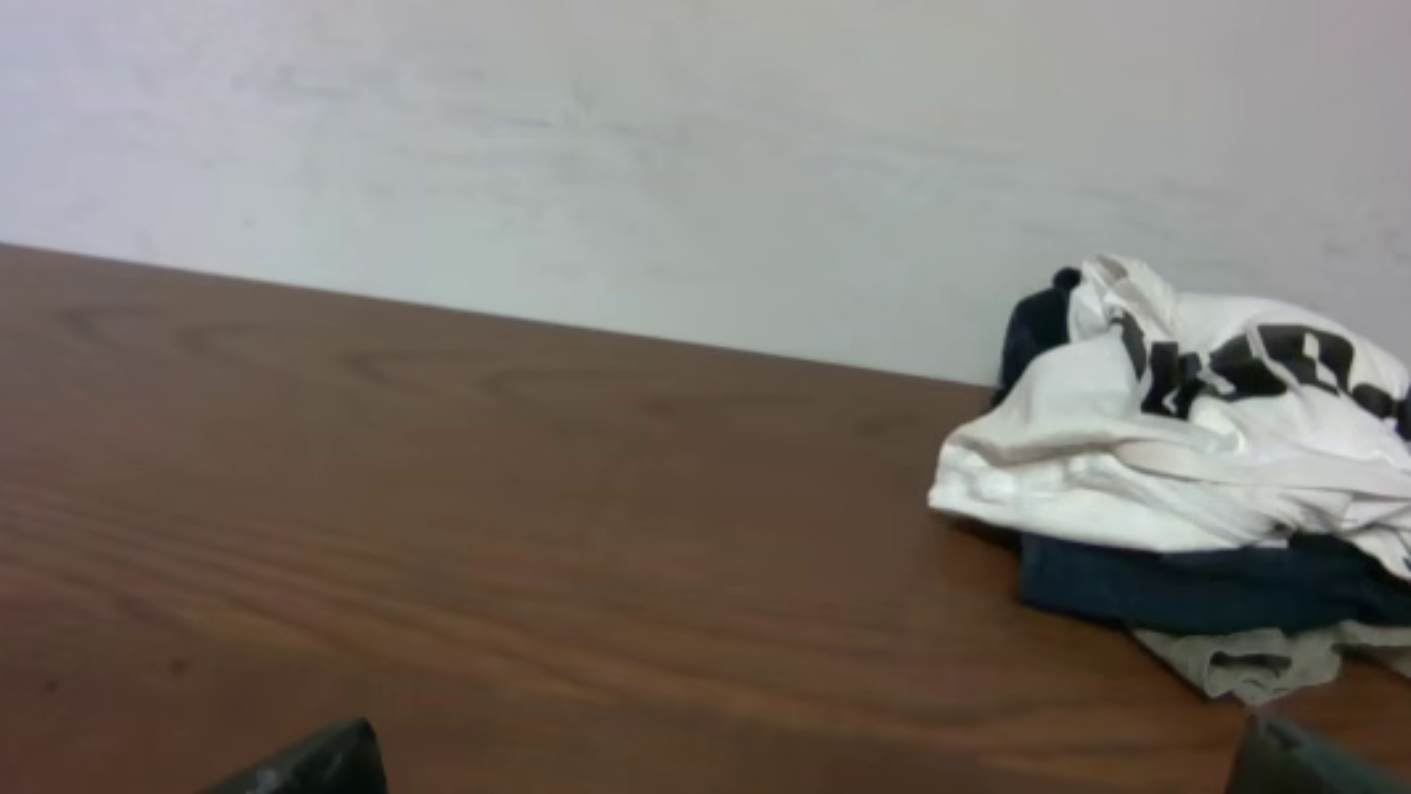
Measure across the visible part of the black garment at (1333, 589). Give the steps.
Physical size: about 3.6 cm
Opposite edges: (1332, 623), (1336, 538)
Apparent size = sqrt((1336 - 1332)^2 + (623 - 538)^2) = 85 px
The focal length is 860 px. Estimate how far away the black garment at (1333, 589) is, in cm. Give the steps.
Distance from the camera = focal length * physical size / apparent size = 860 * 3.6 / 85 = 36.4 cm
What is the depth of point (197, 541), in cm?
37.7
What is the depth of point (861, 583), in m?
0.406
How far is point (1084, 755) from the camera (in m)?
0.328
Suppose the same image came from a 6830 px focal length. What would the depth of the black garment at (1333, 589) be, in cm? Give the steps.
Distance from the camera = focal length * physical size / apparent size = 6830 * 3.6 / 85 = 289.3 cm
